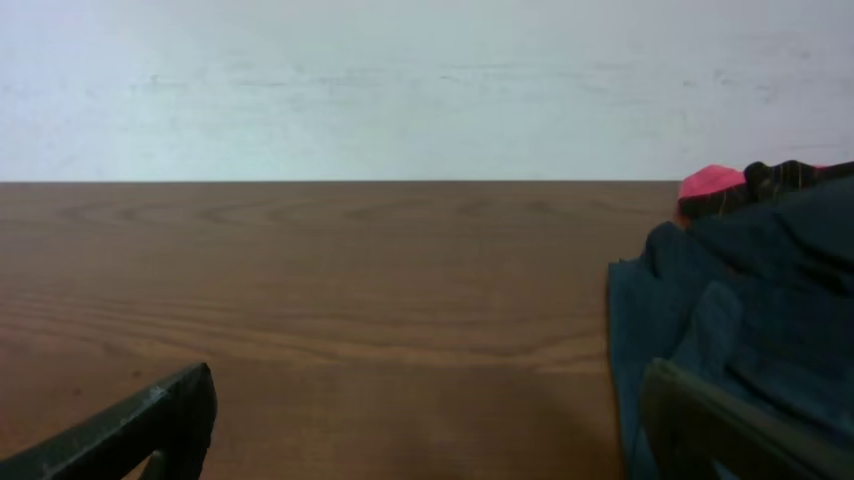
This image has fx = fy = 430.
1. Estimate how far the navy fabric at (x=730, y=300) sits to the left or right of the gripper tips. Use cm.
Right 21.7 centimetres
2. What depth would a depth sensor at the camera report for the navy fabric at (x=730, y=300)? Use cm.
30.5 centimetres
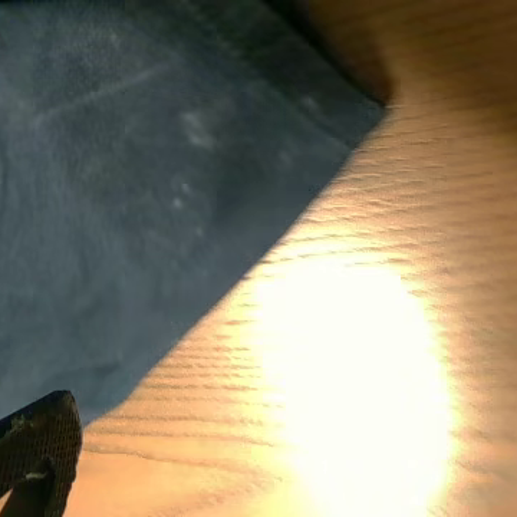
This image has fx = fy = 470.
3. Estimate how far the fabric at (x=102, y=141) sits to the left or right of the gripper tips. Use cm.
Left 6.6 centimetres
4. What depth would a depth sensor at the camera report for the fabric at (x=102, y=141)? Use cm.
15.1 centimetres
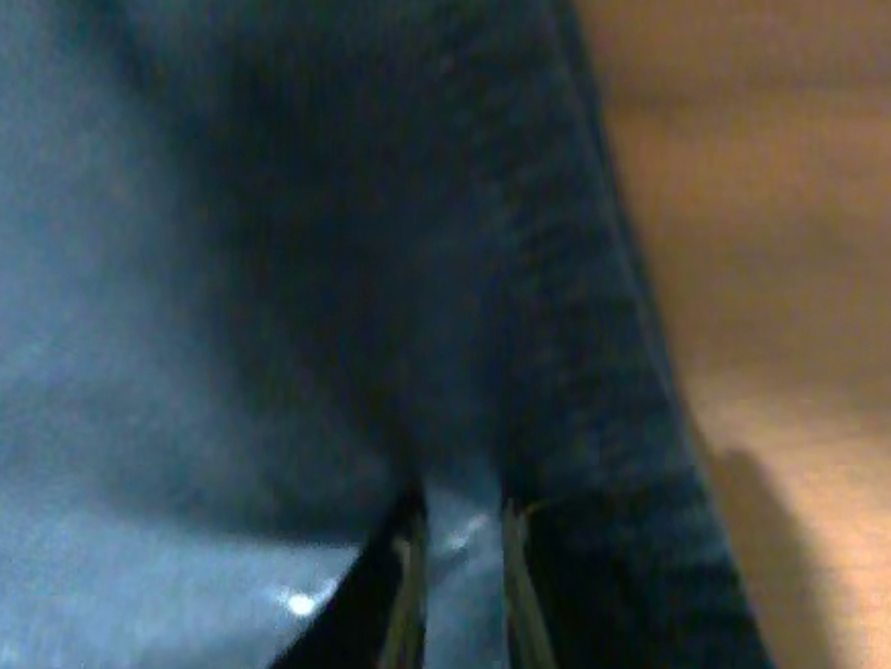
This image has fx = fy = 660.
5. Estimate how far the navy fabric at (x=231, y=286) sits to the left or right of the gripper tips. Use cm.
Left 3.1 centimetres
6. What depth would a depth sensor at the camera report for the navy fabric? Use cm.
9.0 centimetres
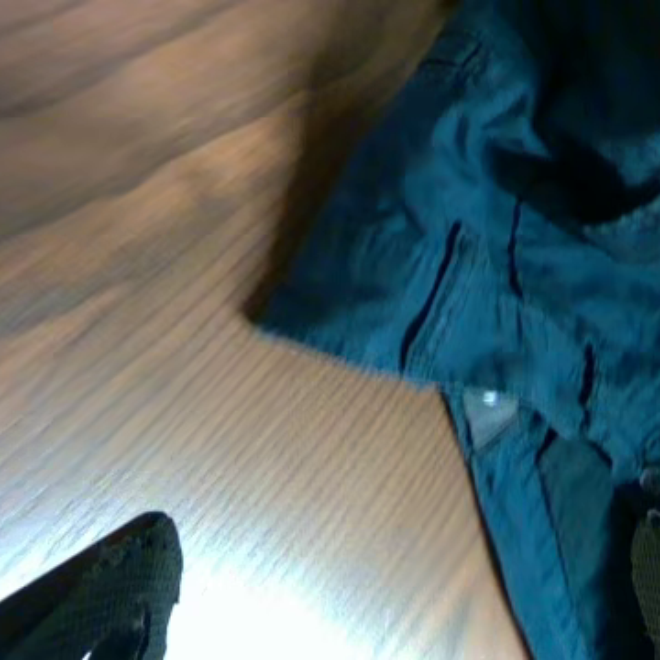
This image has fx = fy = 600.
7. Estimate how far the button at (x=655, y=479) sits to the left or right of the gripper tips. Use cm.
Right 13.4 centimetres
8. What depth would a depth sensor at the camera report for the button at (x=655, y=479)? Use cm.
32.4 centimetres
